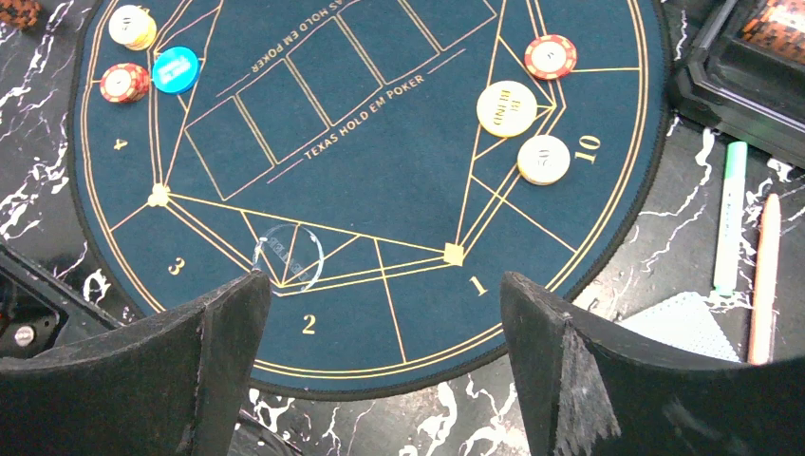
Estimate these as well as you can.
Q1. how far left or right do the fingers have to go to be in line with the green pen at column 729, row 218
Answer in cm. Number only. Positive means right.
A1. +26.6

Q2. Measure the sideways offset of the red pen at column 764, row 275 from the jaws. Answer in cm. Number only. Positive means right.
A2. +28.4

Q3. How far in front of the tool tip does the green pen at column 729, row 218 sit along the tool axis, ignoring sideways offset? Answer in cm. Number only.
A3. 12.7

